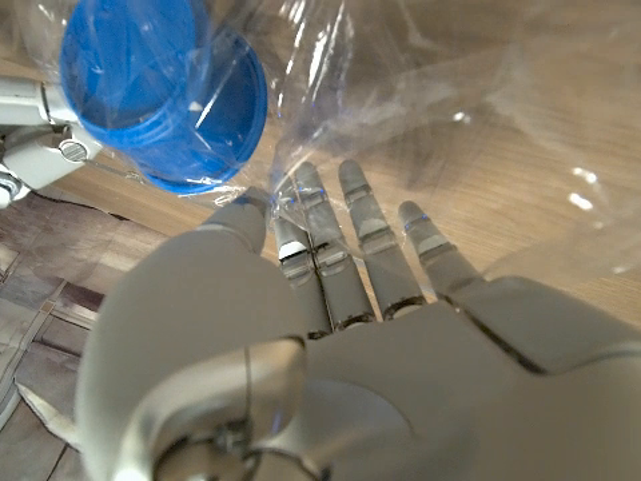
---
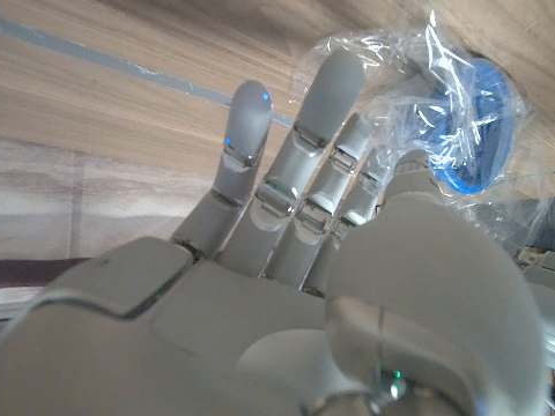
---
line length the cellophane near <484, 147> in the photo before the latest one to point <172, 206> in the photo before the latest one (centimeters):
43.5
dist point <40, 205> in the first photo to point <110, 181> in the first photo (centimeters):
46.8
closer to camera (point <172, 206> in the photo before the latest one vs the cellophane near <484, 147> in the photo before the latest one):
cellophane near <484, 147> in the photo before the latest one
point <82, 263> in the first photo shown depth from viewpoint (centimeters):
64.3
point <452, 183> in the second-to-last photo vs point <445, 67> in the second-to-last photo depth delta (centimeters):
5.8
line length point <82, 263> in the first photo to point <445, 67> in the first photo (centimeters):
79.5
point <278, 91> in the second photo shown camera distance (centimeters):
22.0
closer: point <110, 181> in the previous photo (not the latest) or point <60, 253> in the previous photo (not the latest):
point <110, 181> in the previous photo (not the latest)
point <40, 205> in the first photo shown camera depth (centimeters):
73.0
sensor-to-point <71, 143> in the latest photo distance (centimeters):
37.4
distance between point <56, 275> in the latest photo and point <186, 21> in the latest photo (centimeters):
38.3
